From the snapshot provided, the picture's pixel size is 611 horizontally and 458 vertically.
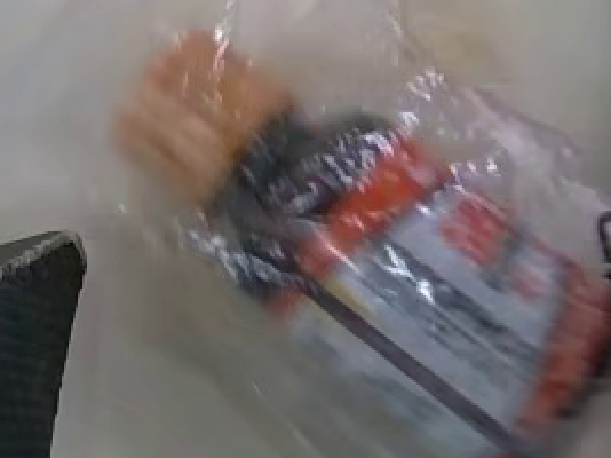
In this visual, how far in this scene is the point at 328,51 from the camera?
0.388ft

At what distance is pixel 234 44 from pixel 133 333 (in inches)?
1.52

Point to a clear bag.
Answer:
(401, 273)

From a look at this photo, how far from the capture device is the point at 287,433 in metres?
0.114

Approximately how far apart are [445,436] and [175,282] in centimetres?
3.8

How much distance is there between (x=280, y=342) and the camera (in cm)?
10.9

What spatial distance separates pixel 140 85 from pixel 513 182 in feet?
0.151

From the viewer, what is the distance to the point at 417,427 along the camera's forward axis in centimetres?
10.6

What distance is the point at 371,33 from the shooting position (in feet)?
0.399

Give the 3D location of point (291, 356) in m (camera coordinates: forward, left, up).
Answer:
(0.110, 0.002, -0.015)

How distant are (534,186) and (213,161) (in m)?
0.038

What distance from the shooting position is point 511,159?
0.349 ft

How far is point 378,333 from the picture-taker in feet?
0.340

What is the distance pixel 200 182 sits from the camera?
10.7 centimetres

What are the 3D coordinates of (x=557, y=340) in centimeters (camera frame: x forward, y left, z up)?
(10.6, -3.0, -1.3)
